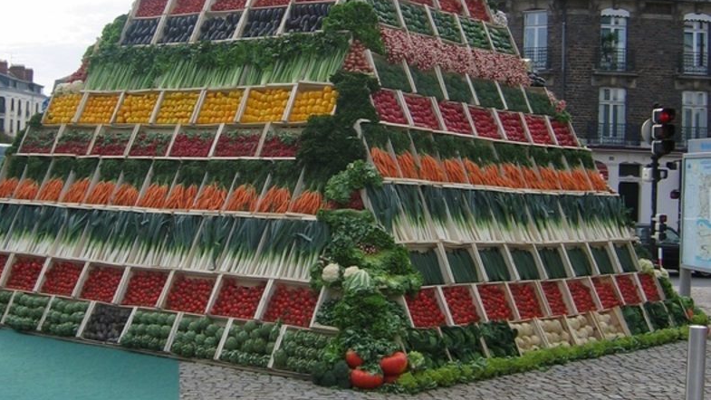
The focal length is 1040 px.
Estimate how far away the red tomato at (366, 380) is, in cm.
1185.2
